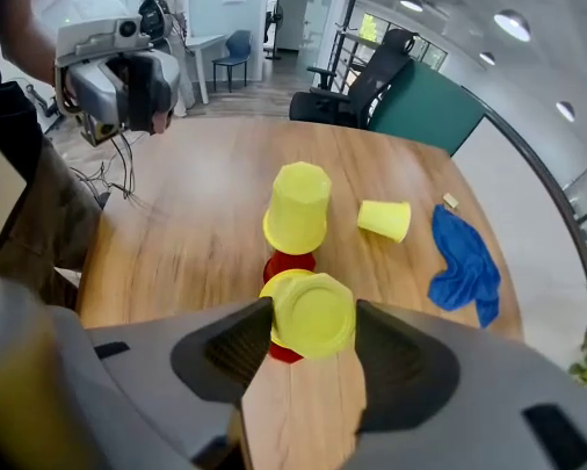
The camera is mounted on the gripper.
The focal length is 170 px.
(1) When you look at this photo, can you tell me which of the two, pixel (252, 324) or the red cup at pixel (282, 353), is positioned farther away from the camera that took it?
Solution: The red cup at pixel (282, 353)
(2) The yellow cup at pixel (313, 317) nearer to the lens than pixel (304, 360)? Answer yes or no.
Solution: Yes
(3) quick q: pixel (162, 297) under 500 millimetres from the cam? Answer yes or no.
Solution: Yes
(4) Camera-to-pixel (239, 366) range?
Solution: 77 millimetres
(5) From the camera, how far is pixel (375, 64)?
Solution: 767 millimetres
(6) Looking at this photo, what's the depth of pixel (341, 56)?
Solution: 1646 millimetres
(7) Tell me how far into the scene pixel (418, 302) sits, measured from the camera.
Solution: 250 millimetres
